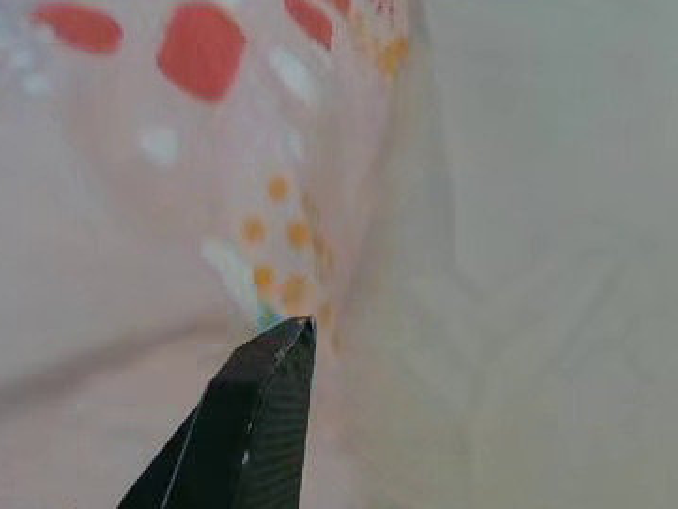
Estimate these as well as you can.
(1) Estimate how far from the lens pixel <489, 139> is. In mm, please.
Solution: 304 mm
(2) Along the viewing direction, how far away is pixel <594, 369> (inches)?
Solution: 8.4 in
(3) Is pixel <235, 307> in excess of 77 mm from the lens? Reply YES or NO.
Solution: YES
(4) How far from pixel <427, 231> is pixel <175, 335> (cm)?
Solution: 12.6 cm
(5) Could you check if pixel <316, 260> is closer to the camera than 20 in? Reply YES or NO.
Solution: YES
